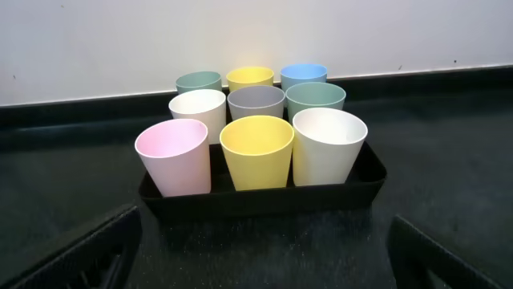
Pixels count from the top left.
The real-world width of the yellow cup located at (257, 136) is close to six centimetres.
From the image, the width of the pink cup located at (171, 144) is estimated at six centimetres.
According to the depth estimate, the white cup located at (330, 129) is twenty-eight centimetres from the camera.
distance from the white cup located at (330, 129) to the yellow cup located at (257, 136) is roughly eight centimetres
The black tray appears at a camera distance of twenty-six centimetres.
